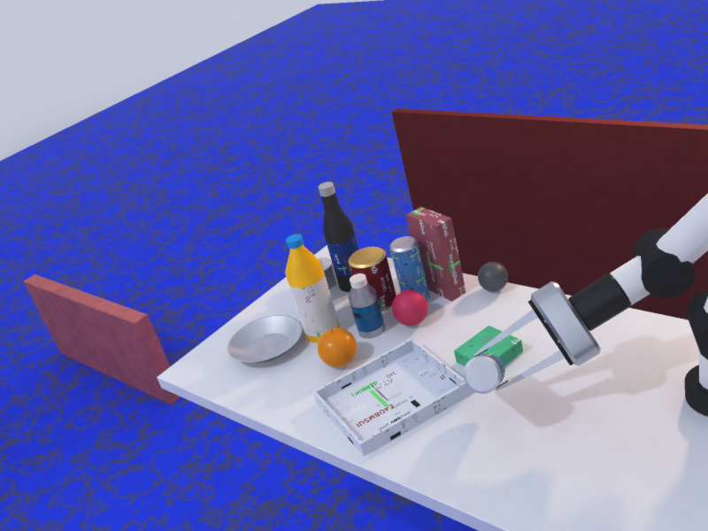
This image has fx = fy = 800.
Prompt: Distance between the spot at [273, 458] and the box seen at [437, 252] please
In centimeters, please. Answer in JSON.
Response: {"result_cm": 102}

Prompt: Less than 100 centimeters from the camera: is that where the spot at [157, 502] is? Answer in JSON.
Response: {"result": false}

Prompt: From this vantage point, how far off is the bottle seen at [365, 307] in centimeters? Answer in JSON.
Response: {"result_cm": 145}

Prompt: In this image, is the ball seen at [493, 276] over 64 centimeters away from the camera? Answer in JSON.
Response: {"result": true}

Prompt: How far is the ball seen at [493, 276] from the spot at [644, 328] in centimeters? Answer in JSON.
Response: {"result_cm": 29}

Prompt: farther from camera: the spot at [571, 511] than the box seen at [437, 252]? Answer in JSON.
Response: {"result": false}

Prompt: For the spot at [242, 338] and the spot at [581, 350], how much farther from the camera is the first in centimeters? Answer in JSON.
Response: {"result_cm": 43}

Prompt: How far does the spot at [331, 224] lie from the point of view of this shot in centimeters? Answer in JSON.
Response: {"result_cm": 157}

